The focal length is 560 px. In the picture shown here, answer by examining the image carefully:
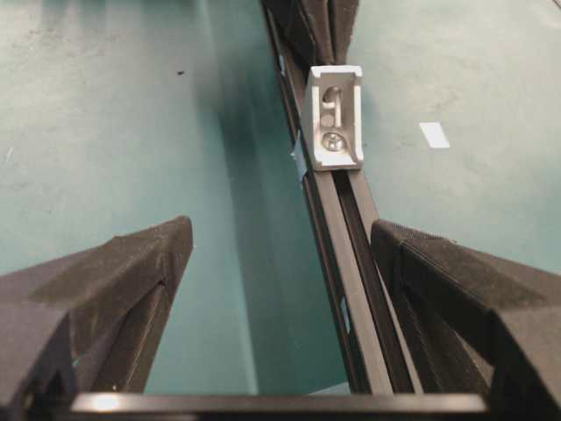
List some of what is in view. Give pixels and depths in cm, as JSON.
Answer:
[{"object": "black rail", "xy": [351, 263], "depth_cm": 18.3}]

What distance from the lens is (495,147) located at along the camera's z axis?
0.925 feet

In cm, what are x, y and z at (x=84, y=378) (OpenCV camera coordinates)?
(-4.0, 3.7, 11.9)

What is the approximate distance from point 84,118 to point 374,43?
17.2cm

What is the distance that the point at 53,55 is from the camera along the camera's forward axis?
292mm

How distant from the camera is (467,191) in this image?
0.854 feet

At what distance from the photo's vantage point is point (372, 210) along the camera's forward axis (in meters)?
0.198

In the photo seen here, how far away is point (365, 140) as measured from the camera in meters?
0.275

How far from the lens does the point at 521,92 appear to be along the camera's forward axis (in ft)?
1.028

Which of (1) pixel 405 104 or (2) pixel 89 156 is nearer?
(2) pixel 89 156

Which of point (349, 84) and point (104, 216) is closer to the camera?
point (349, 84)

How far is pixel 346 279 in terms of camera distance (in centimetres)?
17.9

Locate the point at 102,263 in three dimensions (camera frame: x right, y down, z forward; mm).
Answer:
(-36, 12, 120)

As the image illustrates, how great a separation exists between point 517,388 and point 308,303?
0.429 feet

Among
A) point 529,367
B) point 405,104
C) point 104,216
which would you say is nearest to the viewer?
point 529,367

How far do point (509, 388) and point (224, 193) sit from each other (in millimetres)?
172

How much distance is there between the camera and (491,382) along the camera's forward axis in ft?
0.300

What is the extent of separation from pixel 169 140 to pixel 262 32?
104 millimetres
